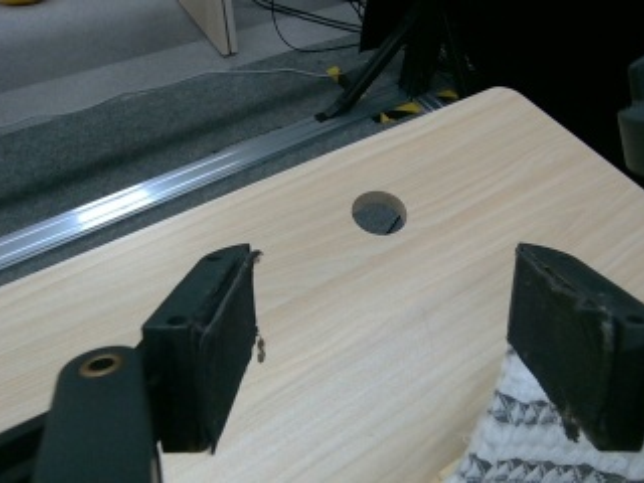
- What's the distance from my viewpoint to point (258, 159)? Answer in metres. Number only.
= 1.285
- Of the two, the cloth near (524, 443) and point (11, 135), which one is farther back?
= point (11, 135)
- distance from camera to point (13, 176)? Answer in metres. Number only.
= 1.224
- Give me the depth of point (53, 252). Answer in metres. Number only.
= 1.099
